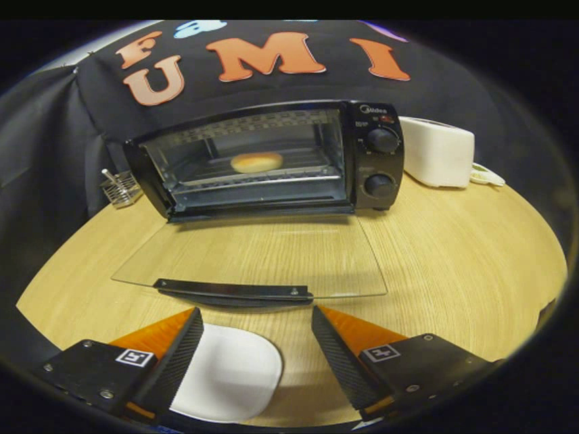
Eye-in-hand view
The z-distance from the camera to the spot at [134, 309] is 20.1cm.
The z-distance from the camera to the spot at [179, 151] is 36.9cm.
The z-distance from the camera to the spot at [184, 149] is 38.5cm.
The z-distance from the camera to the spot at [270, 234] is 31.2cm.
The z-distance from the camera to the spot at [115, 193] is 51.5cm.
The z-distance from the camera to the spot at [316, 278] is 23.3cm.
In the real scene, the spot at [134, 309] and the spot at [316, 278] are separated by 23.4cm, point to point.
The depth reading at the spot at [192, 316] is 11.6cm.
